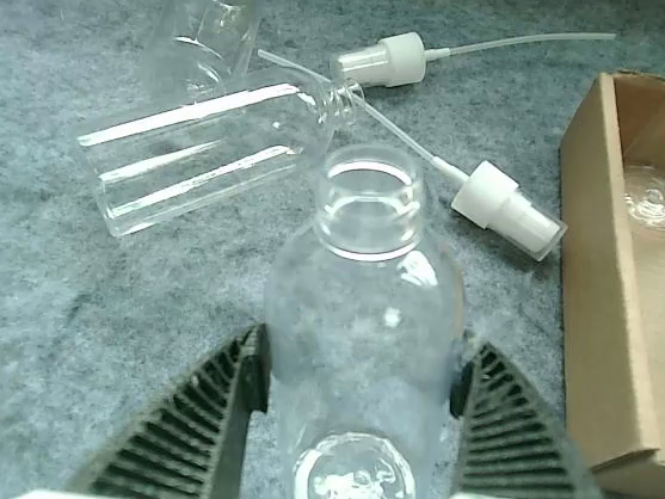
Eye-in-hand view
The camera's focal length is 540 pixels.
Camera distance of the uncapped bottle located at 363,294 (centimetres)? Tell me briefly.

About 10.8 centimetres from the camera.

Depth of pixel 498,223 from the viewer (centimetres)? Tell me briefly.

21.4 centimetres, roughly.

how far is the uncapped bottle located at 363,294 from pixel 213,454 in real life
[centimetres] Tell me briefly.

Roughly 4.1 centimetres.

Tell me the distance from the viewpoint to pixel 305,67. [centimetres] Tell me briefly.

Roughly 26.9 centimetres from the viewpoint.

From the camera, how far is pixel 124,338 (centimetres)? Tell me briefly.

Looks like 18.6 centimetres.

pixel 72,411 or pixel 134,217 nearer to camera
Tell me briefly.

Pretty sure it's pixel 72,411.

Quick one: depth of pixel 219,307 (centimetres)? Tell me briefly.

The camera is 19.6 centimetres from pixel 219,307.

